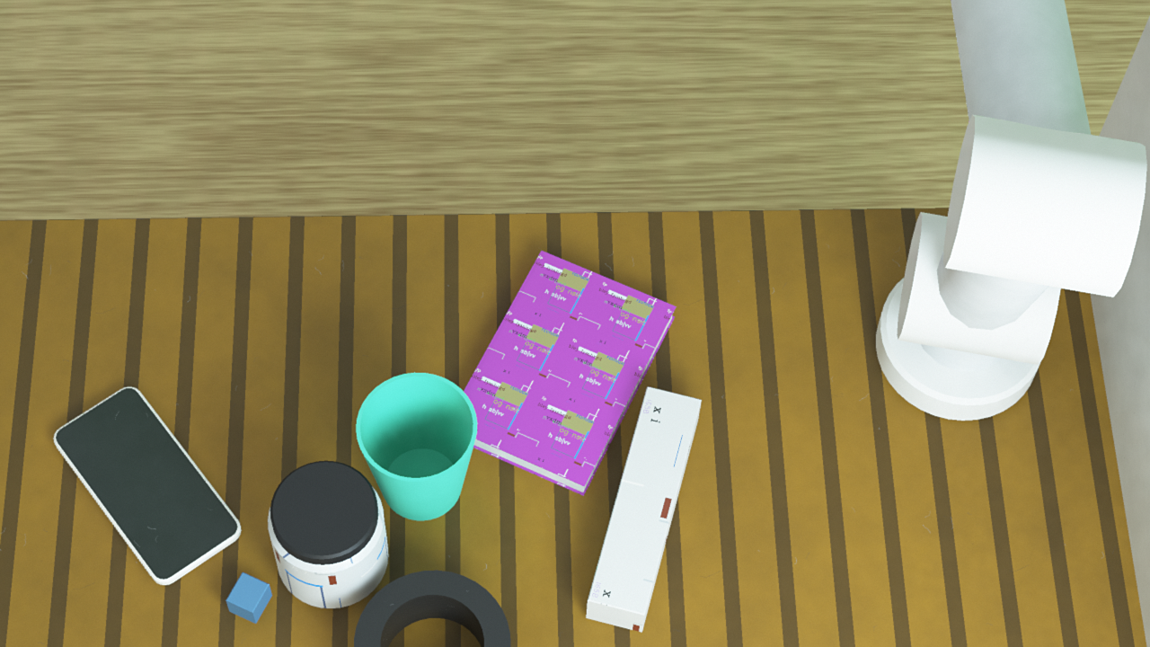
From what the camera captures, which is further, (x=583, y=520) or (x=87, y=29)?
(x=87, y=29)

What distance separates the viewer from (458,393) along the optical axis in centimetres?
165.9

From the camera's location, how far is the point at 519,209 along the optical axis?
268.4 centimetres

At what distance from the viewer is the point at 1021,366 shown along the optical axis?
1757 millimetres

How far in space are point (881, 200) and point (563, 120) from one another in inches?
15.87

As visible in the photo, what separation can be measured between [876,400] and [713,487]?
15.4 cm

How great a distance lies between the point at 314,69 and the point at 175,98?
176 millimetres

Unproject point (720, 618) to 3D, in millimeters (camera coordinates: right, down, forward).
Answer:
(111, 224, 1687)

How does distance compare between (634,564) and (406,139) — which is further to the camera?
(406,139)

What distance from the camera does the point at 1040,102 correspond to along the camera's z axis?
56.47 inches

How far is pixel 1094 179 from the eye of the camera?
1.38 m

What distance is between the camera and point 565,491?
1.73m

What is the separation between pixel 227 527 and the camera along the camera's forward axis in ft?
5.59

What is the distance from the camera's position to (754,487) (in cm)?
174.0

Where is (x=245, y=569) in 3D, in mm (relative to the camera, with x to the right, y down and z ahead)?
(-252, 188, 1697)

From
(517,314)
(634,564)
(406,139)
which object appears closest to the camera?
(634,564)

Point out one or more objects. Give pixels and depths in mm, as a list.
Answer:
- box (643, 509): 1687 mm
- cup (418, 442): 1737 mm

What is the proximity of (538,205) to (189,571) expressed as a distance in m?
1.08
